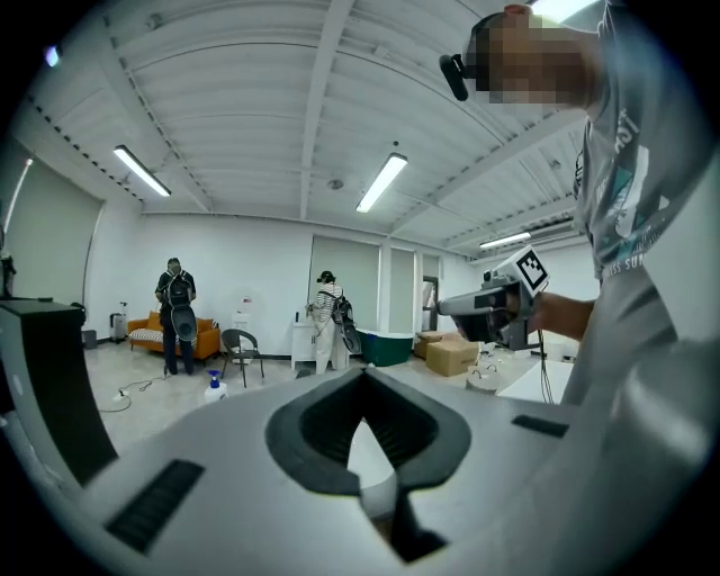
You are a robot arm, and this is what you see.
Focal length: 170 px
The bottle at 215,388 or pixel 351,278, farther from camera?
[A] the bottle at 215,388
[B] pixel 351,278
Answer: B
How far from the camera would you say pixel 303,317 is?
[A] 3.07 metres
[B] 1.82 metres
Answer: A
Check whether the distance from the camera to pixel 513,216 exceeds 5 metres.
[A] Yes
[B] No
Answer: B
